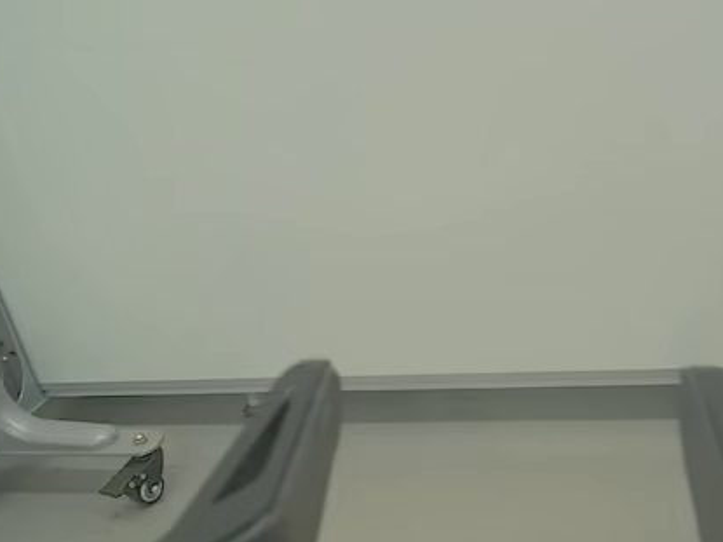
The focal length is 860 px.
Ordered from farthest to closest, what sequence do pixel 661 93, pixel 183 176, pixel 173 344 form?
pixel 173 344 > pixel 183 176 > pixel 661 93

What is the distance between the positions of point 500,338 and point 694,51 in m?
0.374

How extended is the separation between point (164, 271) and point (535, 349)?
45.1 cm

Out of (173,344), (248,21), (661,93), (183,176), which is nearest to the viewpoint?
(661,93)

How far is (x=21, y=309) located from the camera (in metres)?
1.143

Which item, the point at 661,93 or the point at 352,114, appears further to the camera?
the point at 352,114

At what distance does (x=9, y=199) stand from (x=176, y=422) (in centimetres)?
35.1

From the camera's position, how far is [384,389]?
1.042 m

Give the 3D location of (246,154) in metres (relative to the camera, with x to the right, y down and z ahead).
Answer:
(-0.123, -0.126, 0.968)

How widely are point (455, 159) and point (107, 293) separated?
0.476 m

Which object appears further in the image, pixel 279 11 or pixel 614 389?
pixel 614 389

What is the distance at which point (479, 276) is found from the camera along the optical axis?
948mm

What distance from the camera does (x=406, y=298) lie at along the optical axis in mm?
985

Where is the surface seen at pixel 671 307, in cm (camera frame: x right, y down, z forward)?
(33.7, 4.0, 89.8)

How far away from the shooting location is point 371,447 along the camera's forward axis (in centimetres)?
104.4

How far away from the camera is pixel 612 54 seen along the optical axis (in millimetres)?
813

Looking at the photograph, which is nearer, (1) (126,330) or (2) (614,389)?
(2) (614,389)

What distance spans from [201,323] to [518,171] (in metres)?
0.439

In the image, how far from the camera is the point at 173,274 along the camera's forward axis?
41.75 inches

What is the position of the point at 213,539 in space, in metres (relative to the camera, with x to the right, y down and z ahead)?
(-0.014, 0.026, 0.083)

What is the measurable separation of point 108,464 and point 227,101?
0.494 meters

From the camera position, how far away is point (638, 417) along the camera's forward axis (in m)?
0.981

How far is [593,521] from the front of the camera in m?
0.837
